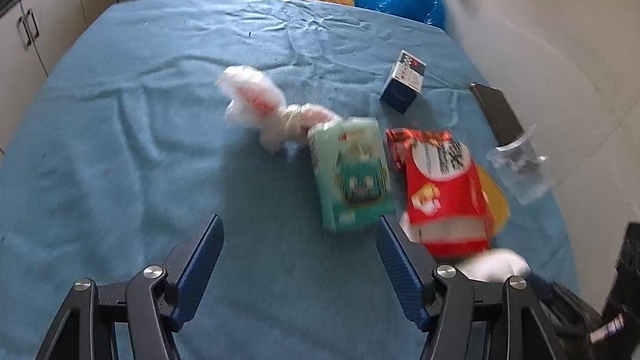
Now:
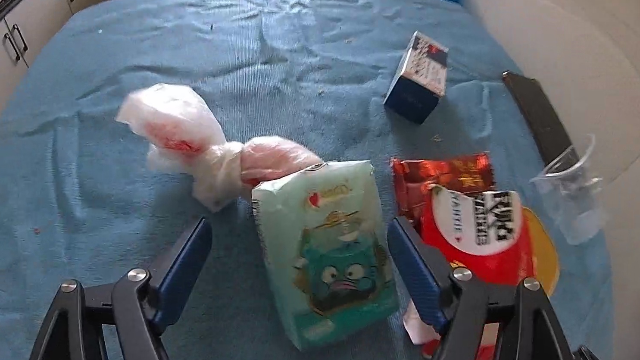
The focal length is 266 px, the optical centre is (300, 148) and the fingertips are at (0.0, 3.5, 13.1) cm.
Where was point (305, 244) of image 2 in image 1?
[339, 161]
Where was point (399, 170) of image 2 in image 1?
[390, 136]
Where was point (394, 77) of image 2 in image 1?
[386, 81]
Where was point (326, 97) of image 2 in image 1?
[340, 90]
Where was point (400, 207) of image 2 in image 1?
[392, 158]
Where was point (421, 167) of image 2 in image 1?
[404, 133]
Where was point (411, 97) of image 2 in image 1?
[398, 93]
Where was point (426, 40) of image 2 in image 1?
[410, 56]
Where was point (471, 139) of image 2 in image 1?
[440, 126]
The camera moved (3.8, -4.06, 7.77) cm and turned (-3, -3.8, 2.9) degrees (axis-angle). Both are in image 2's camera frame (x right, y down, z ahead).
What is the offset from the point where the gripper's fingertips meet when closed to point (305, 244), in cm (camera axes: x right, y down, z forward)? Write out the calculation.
Same point in image 1: (339, 161)
Lens distortion: small
Corrected for the turn = (339, 161) rotated by (3, 3.8, -2.9) degrees = (357, 145)
Shift in y = 145 - 244 = -99 px
Pixels from centre = 145 - 148 = -3 px
Depth = (focal length × move down - pixels from centre × move ahead) / shift = (266 × (-4.06) - (-3) × 7.77) / (-99) = (-1079.96 - (-23.31)) / (-99) = -1056.65 / (-99) = 10.7 cm
Right of the camera ≈ 0.2 cm
Down from the camera ≈ 4.1 cm
Offset = (right, down, depth) - fingertips = (0.2, 4.1, 10.7) - (0.0, 3.5, 13.1) = (0.2, 0.6, -2.4) cm
If I closed now, would that point be between the fingertips? yes
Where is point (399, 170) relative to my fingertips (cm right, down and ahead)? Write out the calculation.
Same point in image 1: (390, 136)
Lens distortion: small
Corrected for the turn = (390, 136) rotated by (3, 3.8, -2.9) degrees = (409, 116)
Shift in y = 116 - 170 = -54 px
Pixels from centre = 116 - 148 = -32 px
Depth = (focal length × move down - pixels from centre × move ahead) / shift = (266 × (-4.06) - (-32) × 7.77) / (-54) = (-1079.96 - (-248.64)) / (-54) = -831.32 / (-54) = 15.4 cm
Right of the camera ≈ 6.0 cm
Down from the camera ≈ 1.4 cm
Offset = (right, down, depth) - fingertips = (6.0, 1.4, 15.4) - (0.0, 3.5, 13.1) = (6.0, -2.1, 2.3) cm
If I closed now, would that point be between the fingertips? no
